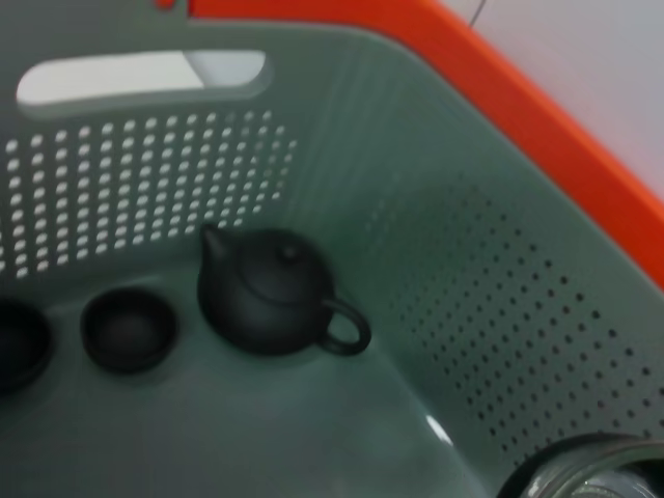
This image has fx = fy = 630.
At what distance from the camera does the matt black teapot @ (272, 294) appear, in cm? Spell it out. thirty-four centimetres
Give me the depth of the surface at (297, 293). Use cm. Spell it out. thirty-five centimetres
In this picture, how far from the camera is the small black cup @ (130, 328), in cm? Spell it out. thirty-four centimetres
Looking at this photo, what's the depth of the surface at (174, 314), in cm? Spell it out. thirty-four centimetres
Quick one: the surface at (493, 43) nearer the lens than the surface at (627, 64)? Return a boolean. false
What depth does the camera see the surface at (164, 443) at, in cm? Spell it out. thirty-two centimetres
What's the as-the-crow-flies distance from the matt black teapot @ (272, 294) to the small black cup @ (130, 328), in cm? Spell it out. eight centimetres
